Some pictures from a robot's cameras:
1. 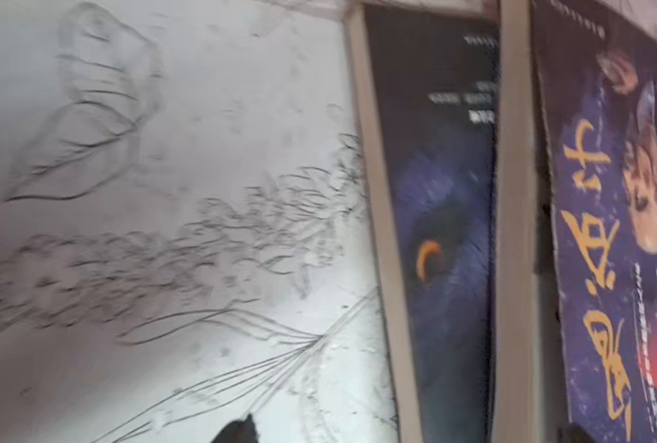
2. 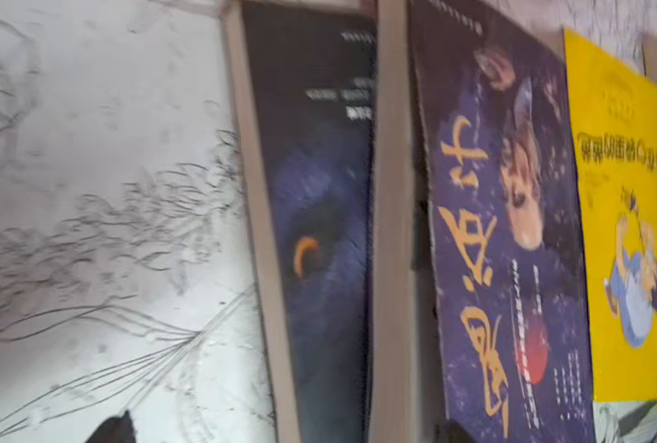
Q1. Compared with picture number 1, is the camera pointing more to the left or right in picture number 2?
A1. Right.

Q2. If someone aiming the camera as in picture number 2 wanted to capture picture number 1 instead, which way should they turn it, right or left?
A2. Left.

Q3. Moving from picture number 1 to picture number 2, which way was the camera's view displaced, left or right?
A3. Right.

